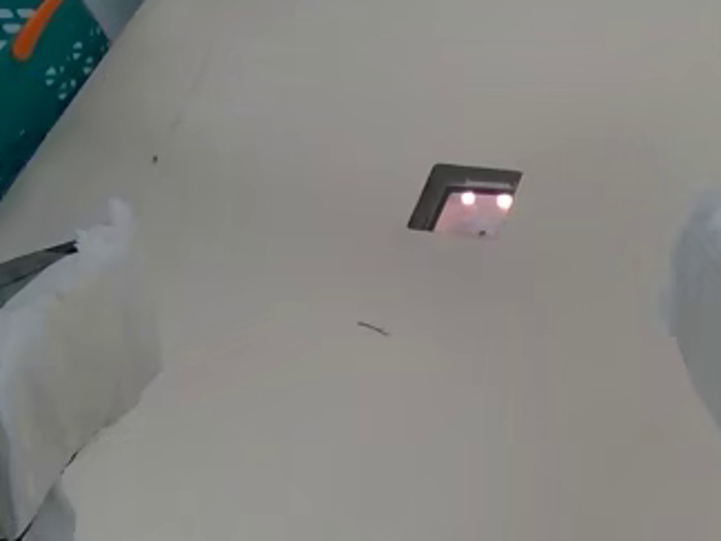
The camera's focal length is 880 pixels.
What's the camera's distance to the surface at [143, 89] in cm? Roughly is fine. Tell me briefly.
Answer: The camera is 73 cm from the surface at [143, 89].
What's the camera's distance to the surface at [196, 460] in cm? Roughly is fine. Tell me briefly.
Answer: The camera is 51 cm from the surface at [196, 460].
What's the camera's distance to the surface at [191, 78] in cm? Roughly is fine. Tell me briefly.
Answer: The camera is 71 cm from the surface at [191, 78].
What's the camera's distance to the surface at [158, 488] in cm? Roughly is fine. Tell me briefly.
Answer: The camera is 51 cm from the surface at [158, 488].
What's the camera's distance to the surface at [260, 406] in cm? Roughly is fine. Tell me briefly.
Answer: The camera is 51 cm from the surface at [260, 406].
